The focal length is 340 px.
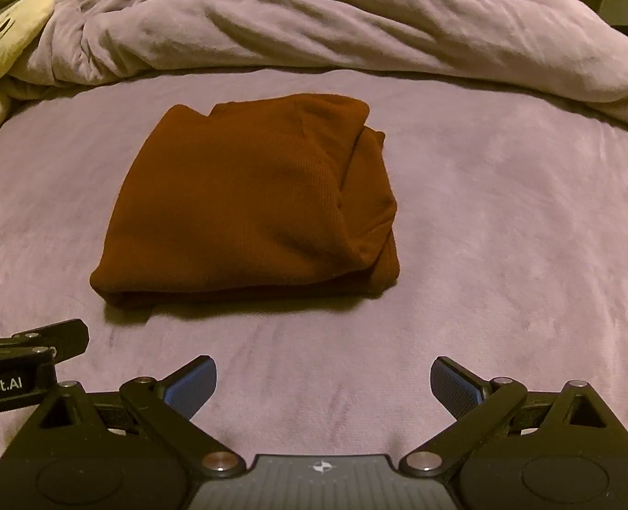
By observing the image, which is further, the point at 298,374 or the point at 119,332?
the point at 119,332

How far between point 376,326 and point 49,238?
35.6 centimetres

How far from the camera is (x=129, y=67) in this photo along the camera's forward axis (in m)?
0.497

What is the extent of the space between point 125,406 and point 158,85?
1.823ft

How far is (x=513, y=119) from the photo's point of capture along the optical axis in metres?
0.381

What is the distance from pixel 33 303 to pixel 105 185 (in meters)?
0.159

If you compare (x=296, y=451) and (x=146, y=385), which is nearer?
(x=146, y=385)

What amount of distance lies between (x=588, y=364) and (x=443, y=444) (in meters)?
0.239

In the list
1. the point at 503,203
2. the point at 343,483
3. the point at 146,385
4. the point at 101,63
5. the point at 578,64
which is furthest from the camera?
the point at 101,63

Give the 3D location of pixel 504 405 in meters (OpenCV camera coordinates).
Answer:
(0.048, 0.037, 0.072)

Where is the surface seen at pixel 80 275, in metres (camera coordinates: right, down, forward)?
(-0.223, 0.015, 0.275)

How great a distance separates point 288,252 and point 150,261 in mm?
100

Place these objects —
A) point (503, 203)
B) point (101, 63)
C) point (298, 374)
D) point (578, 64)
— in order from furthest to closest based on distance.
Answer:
1. point (101, 63)
2. point (578, 64)
3. point (503, 203)
4. point (298, 374)

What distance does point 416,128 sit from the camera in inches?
14.72

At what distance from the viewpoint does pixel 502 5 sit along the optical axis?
35.3 cm

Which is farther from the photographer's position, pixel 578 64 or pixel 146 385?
pixel 578 64

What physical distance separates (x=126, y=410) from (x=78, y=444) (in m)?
0.026

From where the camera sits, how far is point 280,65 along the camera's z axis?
47.2 cm

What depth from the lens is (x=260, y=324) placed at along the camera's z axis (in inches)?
9.28

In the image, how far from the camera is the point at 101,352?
0.759ft

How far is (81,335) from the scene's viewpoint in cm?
14.5

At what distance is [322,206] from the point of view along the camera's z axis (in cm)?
21.9

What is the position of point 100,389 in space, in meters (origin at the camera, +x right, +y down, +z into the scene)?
(-0.164, 0.100, 0.212)
